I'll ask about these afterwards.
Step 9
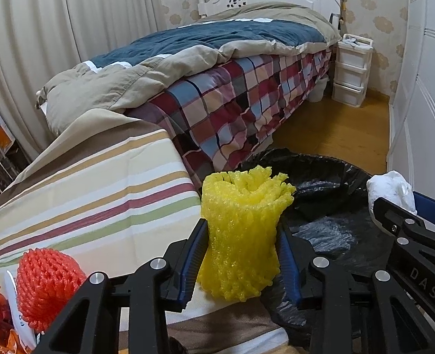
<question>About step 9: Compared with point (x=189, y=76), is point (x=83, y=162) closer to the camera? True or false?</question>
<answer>true</answer>
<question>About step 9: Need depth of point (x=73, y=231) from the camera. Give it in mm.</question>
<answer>185</answer>
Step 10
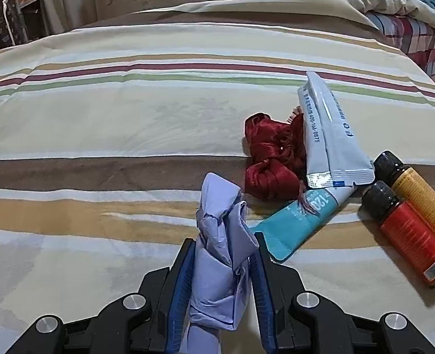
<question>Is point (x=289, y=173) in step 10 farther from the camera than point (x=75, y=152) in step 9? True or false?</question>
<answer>false</answer>
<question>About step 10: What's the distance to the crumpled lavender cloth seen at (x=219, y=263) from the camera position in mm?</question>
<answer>96</answer>
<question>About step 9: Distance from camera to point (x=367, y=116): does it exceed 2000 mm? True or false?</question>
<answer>false</answer>
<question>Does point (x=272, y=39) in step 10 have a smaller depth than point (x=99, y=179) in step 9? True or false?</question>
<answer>false</answer>
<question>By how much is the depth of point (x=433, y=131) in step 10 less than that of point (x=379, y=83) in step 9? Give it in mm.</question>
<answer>1146</answer>
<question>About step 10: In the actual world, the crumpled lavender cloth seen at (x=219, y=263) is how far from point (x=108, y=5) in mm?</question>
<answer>1634</answer>
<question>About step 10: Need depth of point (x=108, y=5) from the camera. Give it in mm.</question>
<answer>1295</answer>
